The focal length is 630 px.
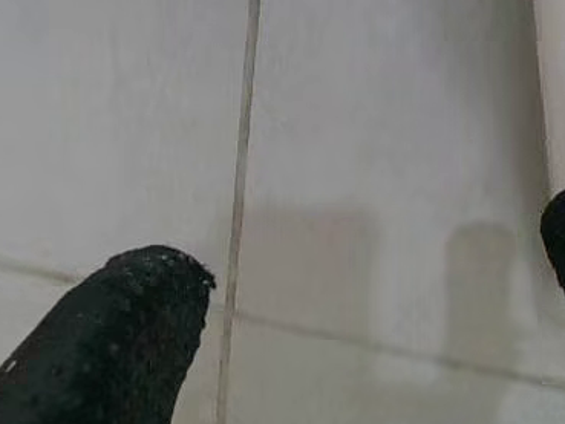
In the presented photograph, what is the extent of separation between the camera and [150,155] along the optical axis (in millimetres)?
267

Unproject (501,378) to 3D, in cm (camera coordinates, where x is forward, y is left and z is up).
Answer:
(23.9, -8.7, -6.6)

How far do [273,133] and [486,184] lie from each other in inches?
3.31

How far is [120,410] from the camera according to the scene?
0.241 feet

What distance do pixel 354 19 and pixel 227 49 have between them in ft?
0.17

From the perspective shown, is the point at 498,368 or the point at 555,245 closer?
the point at 555,245

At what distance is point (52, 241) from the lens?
0.29 meters

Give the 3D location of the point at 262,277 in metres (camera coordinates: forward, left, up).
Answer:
(0.265, 0.007, -0.028)

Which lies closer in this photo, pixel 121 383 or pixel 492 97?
pixel 121 383

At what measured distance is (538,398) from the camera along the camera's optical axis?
0.24m

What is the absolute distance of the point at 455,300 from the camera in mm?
238

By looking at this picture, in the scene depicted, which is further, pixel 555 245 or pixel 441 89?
pixel 441 89

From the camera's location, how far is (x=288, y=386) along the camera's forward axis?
0.899 ft

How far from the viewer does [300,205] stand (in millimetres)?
251

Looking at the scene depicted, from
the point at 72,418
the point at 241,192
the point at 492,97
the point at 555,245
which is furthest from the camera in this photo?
the point at 241,192

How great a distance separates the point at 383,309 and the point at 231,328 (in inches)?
2.69

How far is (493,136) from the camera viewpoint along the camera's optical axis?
0.22m

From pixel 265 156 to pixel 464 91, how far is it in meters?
0.08

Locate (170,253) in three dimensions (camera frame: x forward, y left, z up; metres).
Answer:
(0.097, 0.016, -0.006)

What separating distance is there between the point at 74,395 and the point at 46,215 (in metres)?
0.24

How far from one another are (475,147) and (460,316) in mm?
67

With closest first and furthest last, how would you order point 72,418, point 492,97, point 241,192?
point 72,418
point 492,97
point 241,192

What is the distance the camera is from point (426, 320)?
24.4cm
